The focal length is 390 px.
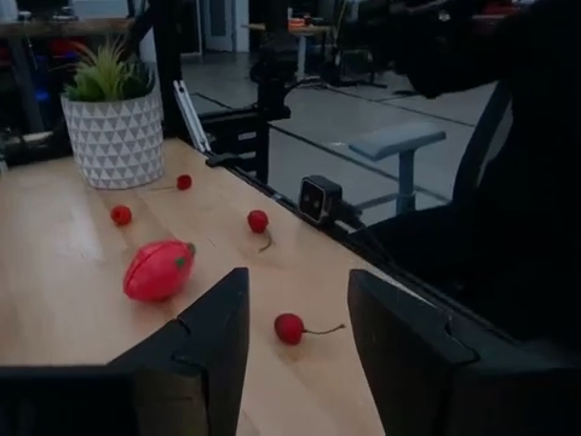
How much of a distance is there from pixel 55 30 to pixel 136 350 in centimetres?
269.8

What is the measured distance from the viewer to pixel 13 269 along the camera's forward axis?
1.257ft

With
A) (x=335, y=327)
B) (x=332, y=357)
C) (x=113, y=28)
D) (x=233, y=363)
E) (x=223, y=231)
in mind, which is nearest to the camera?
(x=233, y=363)

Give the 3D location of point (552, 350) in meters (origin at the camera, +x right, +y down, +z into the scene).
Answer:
(0.214, 0.109, 0.332)

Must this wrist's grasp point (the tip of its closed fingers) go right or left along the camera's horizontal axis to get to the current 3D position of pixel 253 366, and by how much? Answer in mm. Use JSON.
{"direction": "left", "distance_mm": 31}

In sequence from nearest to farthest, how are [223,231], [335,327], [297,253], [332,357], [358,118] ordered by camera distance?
[332,357] < [335,327] < [297,253] < [223,231] < [358,118]

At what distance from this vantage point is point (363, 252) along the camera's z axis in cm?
44.2

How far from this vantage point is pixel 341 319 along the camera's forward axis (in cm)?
34.2

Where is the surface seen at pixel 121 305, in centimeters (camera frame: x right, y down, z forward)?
(-15.3, 8.0, 34.4)

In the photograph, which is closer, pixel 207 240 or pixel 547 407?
pixel 547 407

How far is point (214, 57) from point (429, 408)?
615.1 centimetres

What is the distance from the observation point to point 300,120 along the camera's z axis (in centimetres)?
386.6

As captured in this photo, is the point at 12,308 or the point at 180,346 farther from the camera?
the point at 12,308

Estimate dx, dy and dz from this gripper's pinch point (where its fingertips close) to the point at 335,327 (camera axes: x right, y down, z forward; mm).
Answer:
(35, 72, 223)

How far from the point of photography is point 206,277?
38.6cm

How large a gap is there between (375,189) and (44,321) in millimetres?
2334

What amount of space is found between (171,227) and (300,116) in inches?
145.00

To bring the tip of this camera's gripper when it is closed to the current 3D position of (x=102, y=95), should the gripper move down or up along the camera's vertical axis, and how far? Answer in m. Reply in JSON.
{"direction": "up", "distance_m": 0.189}

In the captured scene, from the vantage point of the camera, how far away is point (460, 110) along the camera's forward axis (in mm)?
4338

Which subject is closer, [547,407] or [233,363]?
[547,407]

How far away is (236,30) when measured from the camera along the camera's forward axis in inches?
205.08

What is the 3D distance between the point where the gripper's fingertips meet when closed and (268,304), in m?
0.253

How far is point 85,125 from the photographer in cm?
51.2

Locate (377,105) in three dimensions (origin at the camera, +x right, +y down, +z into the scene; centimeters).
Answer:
(96.1, -125.2, 446.4)

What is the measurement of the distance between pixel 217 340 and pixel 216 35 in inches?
230.54

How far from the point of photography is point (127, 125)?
0.523m

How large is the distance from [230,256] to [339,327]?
14.7cm
